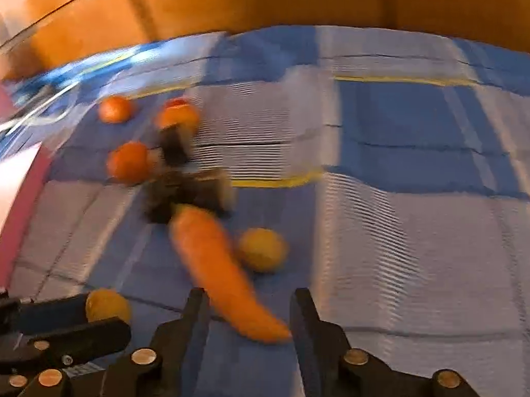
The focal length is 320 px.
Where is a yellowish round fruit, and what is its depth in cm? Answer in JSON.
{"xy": [262, 249], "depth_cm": 17.8}
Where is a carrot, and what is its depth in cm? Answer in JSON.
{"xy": [199, 239], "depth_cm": 18.4}
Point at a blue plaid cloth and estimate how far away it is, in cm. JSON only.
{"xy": [459, 202], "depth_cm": 18.5}
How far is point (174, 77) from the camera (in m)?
0.380
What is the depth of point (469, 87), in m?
0.254
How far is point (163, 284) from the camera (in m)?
0.197
